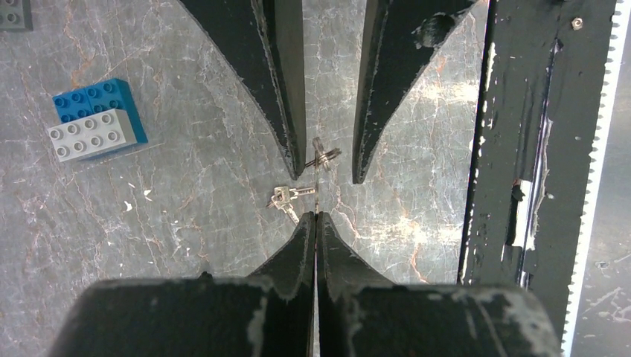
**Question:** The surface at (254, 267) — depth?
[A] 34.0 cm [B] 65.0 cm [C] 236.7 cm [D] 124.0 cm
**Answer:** A

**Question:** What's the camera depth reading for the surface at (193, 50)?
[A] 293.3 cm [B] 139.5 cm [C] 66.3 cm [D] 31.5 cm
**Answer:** D

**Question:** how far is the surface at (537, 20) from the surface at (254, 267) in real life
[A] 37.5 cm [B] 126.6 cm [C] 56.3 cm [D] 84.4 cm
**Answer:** A

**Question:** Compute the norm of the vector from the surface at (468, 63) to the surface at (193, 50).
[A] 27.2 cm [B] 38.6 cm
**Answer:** A

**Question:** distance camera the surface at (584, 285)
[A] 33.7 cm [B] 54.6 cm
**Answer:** A

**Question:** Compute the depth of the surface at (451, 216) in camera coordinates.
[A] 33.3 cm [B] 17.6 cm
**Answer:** A

